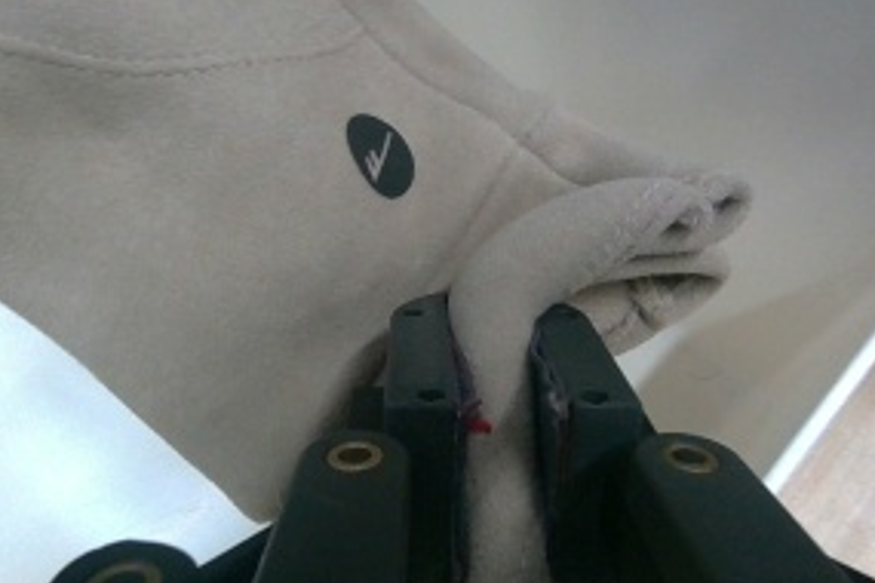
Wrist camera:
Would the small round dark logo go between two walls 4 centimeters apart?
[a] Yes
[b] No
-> [a] Yes
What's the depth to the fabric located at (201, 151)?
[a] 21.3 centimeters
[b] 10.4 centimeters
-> [b] 10.4 centimeters
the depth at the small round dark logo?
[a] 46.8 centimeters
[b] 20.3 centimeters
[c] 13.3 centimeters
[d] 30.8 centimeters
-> [c] 13.3 centimeters
